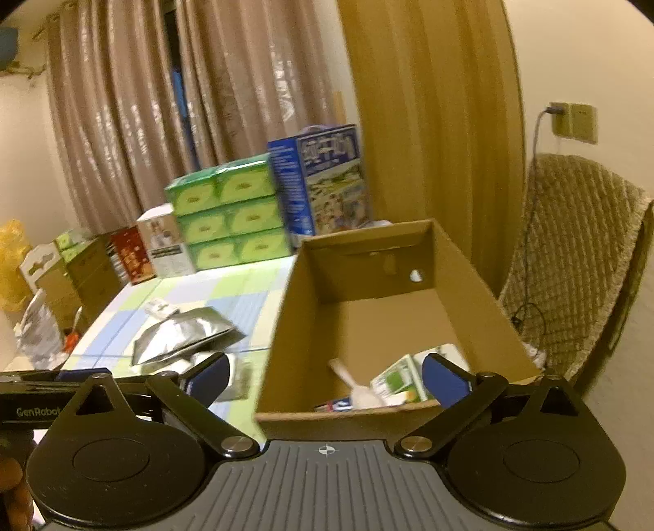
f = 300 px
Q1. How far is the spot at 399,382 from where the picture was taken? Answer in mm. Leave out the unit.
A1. 294

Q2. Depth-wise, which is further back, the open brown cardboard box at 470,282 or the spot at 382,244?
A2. spot at 382,244

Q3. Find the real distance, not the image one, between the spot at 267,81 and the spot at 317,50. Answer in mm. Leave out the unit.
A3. 298

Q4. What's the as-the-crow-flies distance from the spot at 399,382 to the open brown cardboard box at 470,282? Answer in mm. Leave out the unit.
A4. 131

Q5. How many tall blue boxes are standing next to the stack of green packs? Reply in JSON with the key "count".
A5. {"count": 1}

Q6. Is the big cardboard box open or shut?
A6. The big cardboard box is open.

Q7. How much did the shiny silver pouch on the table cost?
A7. I can't tell what the silver pouch cost from a photo.

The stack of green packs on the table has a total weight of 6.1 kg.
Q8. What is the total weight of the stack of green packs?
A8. The stack of green packs weighs 6.1 kg in total.

